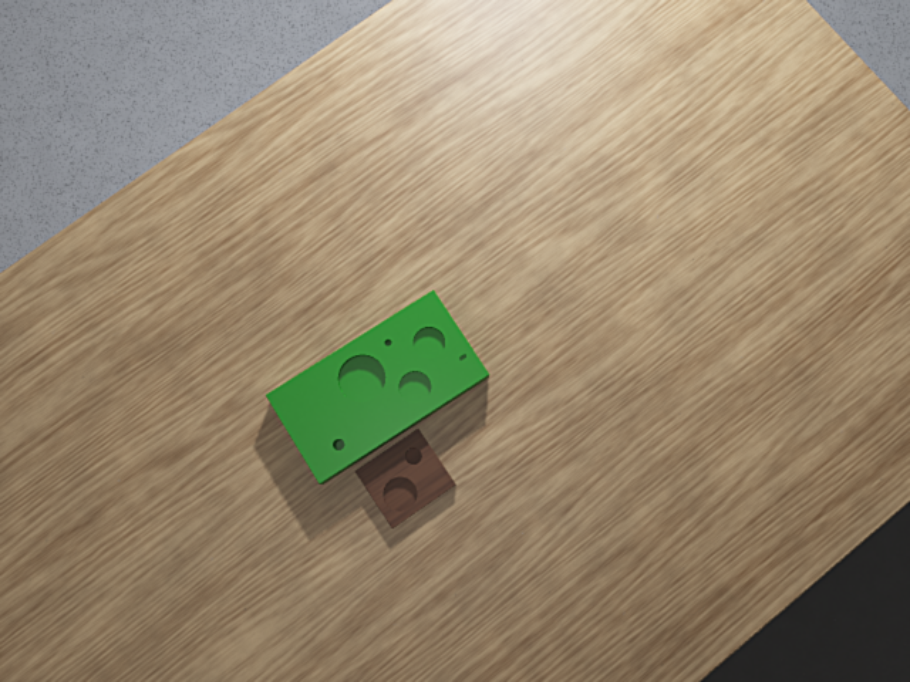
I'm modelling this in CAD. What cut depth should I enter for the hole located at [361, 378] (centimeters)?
0.9
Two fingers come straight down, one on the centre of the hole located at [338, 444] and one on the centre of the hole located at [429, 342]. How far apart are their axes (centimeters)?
13.3
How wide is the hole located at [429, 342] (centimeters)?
3.2
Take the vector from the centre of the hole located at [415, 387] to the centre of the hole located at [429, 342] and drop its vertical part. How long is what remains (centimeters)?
4.6
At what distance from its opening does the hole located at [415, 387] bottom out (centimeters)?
0.6
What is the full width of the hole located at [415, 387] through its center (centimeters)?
3.2
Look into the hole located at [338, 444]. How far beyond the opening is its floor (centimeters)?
2.2
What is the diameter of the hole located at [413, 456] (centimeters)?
1.7
